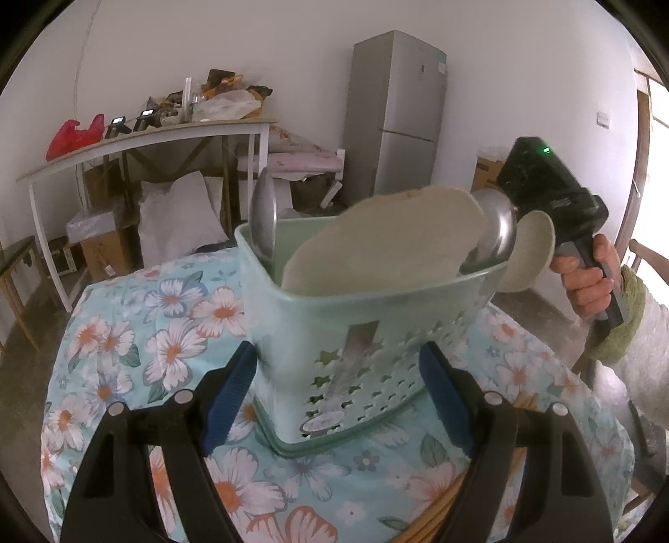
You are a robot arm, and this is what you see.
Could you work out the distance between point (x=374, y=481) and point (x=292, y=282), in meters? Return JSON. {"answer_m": 0.144}
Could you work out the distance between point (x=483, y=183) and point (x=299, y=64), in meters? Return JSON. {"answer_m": 1.713}
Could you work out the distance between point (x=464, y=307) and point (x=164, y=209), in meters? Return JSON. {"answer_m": 1.415}
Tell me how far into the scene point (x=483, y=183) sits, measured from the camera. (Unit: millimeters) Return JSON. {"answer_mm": 1358}
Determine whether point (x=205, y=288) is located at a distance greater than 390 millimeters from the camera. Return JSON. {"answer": false}
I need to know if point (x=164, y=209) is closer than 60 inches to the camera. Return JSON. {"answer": true}
